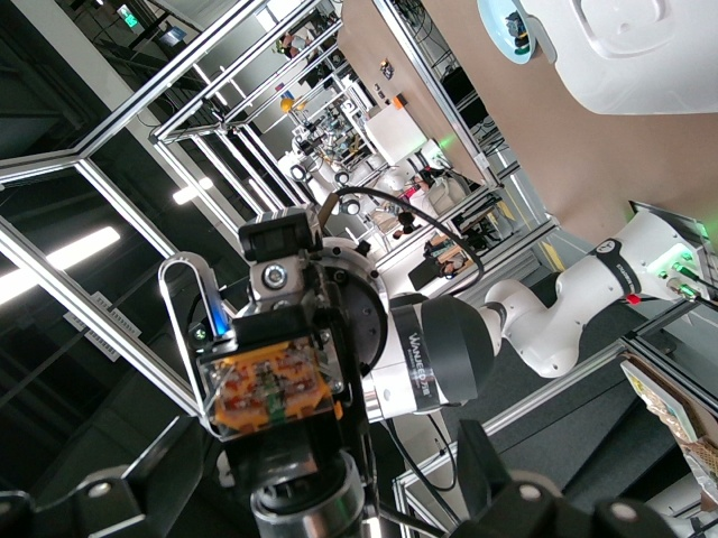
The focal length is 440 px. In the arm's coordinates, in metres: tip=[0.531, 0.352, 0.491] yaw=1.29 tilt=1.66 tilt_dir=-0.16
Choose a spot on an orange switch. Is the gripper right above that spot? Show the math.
Orange switch: pixel (273, 386)
Where the gripper would land: (338, 425)
Error right in the image ≈ -0.041 m
Error up in the image ≈ 0.040 m
Image right, in the arm's axes = (cos(yaw), sin(yaw)) = (cos(1.29), sin(1.29)) = (0.277, 0.961)
Image up, in the arm's axes = (-sin(yaw), cos(yaw)) = (-0.961, 0.277)
Move = error right · image right + error up · image up = -0.041 · (0.277, 0.961) + 0.040 · (-0.961, 0.277) = (-0.050, -0.028) m
New position = tip + move = (0.531, 0.352) + (-0.050, -0.028) = (0.481, 0.324) m
Distance to move = √((-0.050)² + (-0.028)²) = 0.057 m
Lined up (within 0.02 m)? 0.057 ≥ 0.02, so no
